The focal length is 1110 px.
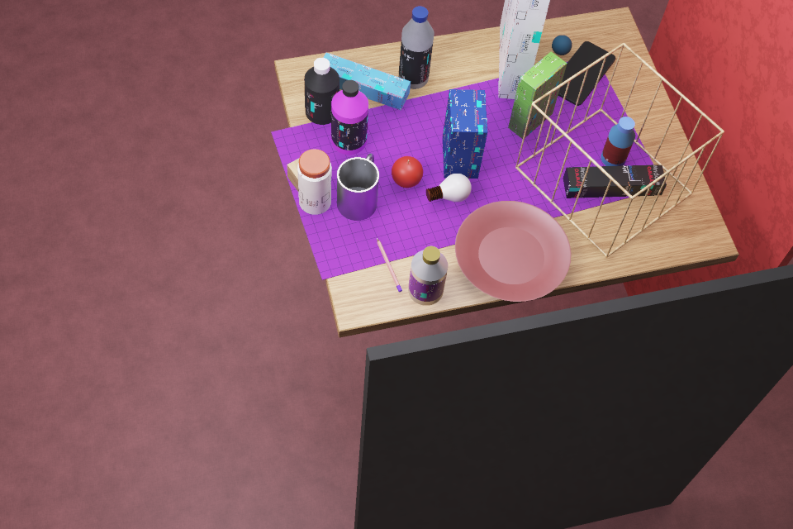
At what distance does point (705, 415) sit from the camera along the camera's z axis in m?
2.128

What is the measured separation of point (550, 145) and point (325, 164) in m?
0.481

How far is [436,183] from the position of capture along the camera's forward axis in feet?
6.990

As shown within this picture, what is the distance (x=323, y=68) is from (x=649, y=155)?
0.663 meters

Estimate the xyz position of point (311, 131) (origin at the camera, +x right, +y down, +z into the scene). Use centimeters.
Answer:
(-16.8, -26.0, 217.5)

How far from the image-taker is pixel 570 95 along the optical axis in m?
2.244

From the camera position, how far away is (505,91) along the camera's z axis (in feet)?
7.286

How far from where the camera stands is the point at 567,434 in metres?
2.024

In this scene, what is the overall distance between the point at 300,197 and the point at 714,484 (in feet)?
4.431

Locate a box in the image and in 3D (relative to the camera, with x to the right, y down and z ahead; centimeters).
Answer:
(533, 90), at (25.4, -32.3, 206.4)

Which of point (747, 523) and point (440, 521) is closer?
point (440, 521)

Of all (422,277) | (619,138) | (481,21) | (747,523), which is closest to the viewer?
(422,277)

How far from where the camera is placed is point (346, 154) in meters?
2.151

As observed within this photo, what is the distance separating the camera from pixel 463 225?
206.0 centimetres

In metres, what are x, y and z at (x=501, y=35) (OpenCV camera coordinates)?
(0.216, -0.470, 2.276)

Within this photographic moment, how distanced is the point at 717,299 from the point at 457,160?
627mm

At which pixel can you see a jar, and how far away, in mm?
(315,182), 1980 mm

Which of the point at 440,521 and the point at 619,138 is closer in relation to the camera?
the point at 619,138

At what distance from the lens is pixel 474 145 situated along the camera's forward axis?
2.046 meters
